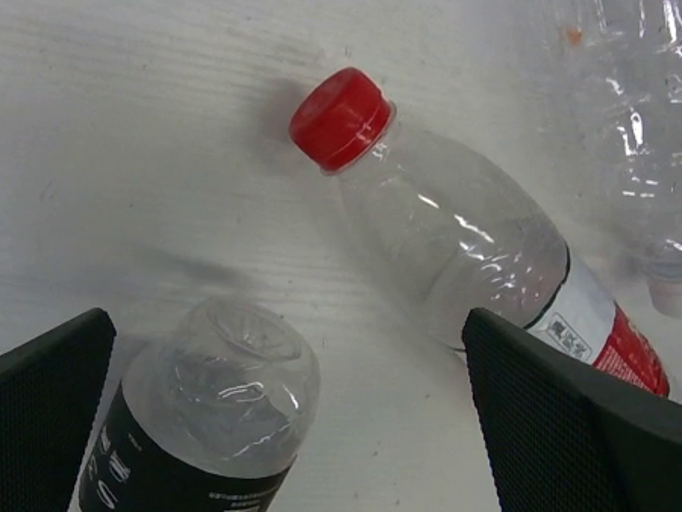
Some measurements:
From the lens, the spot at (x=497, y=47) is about 24.8 centimeters away.
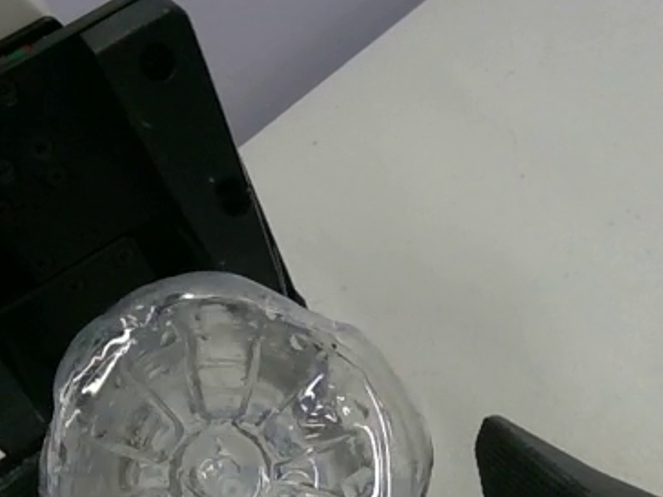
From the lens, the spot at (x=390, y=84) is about 69.7 centimeters away.
